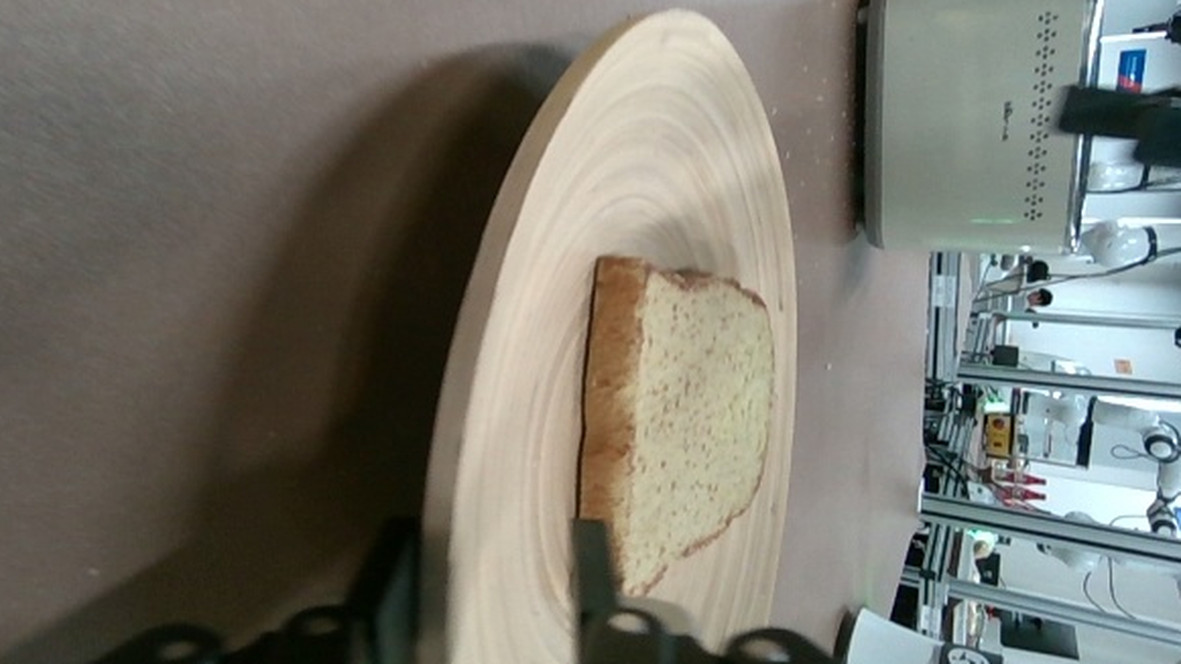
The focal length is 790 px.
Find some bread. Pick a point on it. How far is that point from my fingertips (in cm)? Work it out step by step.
Where the fingertips would meet: pixel (495, 594), depth ~ 16.4 cm
Bread: pixel (679, 411), depth ~ 28.7 cm
Ahead = object depth - fingertip depth = 28.7 - 16.4 = 12.3 cm
Right of the fingertips ~ 5.9 cm
Down from the fingertips ~ -2.1 cm
Straight-line distance = sqrt(ahead**2 + right**2 + down**2) = sqrt(12.3**2 + 5.9**2 + (-2.1)**2) = 13.8 cm
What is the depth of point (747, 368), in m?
0.346
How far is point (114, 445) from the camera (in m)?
0.146
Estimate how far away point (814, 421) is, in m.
0.653
